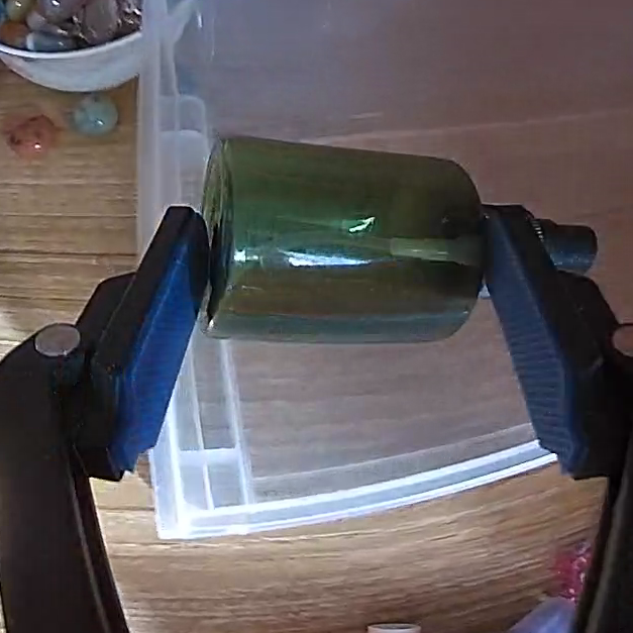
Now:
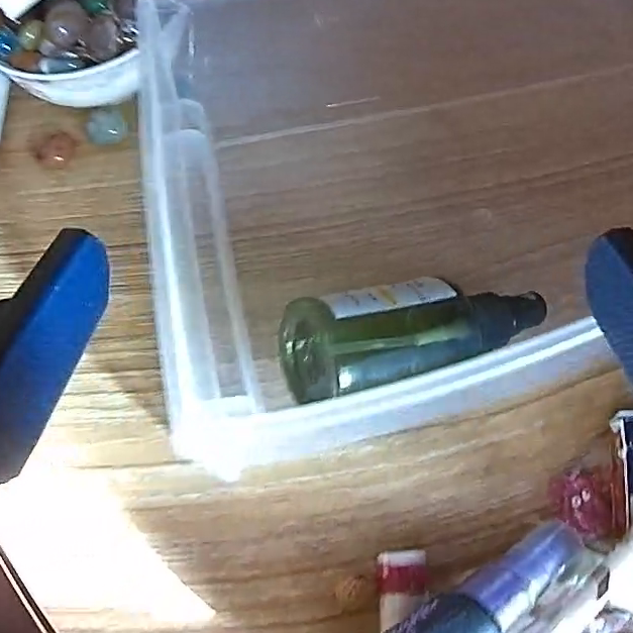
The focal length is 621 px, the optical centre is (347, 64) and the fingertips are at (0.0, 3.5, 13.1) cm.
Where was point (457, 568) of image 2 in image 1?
out of view
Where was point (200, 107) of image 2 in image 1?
[202, 105]
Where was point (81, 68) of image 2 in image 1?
[72, 47]
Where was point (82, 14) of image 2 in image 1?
out of view
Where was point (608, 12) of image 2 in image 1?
out of view
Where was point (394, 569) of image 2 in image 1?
out of view
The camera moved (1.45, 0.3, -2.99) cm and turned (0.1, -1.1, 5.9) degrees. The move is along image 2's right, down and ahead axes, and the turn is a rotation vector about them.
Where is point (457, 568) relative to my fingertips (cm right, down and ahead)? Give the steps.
In image 1: out of view, so can't triangulate
Estimated depth ~ 15.0 cm
Right of the camera ~ 3.6 cm
Down from the camera ~ 16.4 cm
Offset = (right, down, depth) - fingertips = (3.6, 16.4, 15.0) - (0.0, 3.5, 13.1) = (3.6, 12.9, 1.9) cm
Would the fingertips close on that exact spot? no
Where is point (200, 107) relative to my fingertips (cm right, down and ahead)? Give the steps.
In image 1: (202, 105)
Lens distortion: small
With the camera's turn undone = (202, 105) rotated by (-0.1, 1.1, -5.9) degrees = (219, 120)
Parallax in x = 219 - 200 = 19 px
Pixels from centre = 219 - 347 = -128 px
Depth = (focal length * move right - pixels from centre * move ahead) / parallax = (621 * 1.45 - (-128) * (-2.99)) / 19 = (900.45 - 382.72) / 19 = 517.73 / 19 = 27.2 cm
Right of the camera ~ -6.6 cm
Down from the camera ~ 1.9 cm
Offset = (right, down, depth) - fingertips = (-6.6, 1.9, 27.2) - (0.0, 3.5, 13.1) = (-6.6, -1.6, 14.1) cm
Would the fingertips close on that exact spot? no
